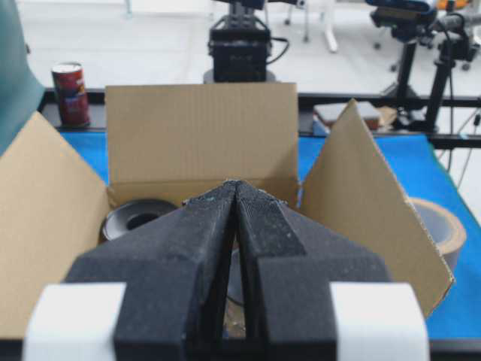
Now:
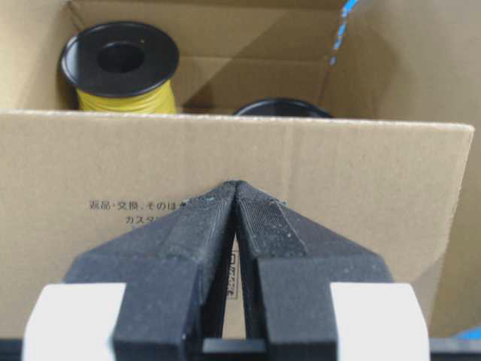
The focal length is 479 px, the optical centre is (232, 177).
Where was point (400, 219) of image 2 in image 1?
hidden
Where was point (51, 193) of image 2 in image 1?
hidden
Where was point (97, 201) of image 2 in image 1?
hidden
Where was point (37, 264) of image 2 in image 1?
hidden
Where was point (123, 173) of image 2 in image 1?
hidden
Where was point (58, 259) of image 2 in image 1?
hidden
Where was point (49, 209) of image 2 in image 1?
hidden
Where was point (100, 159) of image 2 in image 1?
hidden
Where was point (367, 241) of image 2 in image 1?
hidden
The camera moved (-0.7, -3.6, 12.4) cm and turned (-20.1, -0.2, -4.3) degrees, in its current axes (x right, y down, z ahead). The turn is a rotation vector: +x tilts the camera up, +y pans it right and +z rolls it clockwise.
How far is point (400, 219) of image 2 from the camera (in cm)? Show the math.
Match in image 1: hidden, so can't triangulate
Estimated depth ≈ 16.1 cm
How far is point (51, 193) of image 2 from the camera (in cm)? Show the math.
Match in image 1: hidden, so can't triangulate
Estimated depth ≈ 15.7 cm
